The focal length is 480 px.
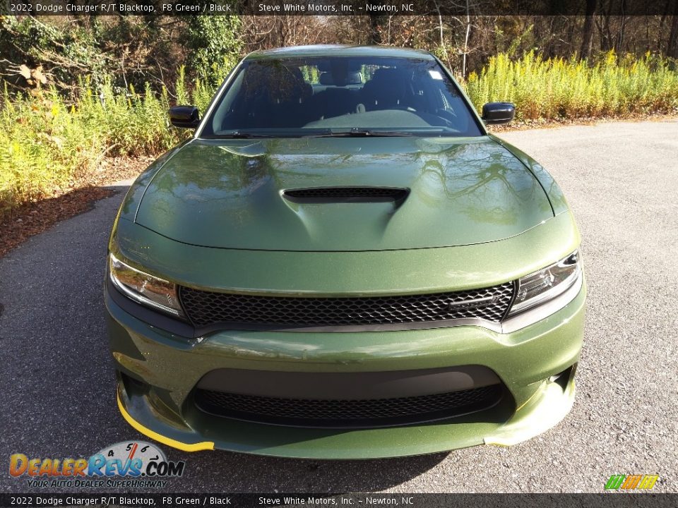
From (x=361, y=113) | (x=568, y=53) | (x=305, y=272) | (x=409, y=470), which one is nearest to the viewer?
(x=305, y=272)

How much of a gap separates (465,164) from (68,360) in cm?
235

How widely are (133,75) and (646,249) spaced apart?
52.3ft

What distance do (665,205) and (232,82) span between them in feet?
15.5

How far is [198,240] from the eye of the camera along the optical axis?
168 cm

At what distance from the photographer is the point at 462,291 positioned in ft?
5.08

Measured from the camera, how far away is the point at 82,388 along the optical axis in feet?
7.91

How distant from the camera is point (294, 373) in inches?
59.3

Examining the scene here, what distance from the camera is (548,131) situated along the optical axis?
10.2m

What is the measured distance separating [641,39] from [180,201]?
33.1m

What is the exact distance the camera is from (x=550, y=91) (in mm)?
11180

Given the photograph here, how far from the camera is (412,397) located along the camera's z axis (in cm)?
163

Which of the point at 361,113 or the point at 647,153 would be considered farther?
the point at 647,153

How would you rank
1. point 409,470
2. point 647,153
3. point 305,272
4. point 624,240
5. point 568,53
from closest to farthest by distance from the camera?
point 305,272, point 409,470, point 624,240, point 647,153, point 568,53

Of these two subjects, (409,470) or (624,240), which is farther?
(624,240)

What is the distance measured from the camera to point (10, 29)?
42.8ft

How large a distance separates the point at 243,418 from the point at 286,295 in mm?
499

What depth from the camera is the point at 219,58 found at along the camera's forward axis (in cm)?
1388

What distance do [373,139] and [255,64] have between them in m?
1.35

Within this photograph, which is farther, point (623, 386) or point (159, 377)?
point (623, 386)

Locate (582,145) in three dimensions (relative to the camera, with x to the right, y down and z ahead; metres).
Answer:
(4.28, -1.91, 8.43)

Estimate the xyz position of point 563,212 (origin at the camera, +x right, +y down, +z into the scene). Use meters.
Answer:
(0.89, -0.17, 1.89)

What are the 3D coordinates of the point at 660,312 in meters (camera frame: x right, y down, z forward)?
(2.08, 0.38, 3.11)
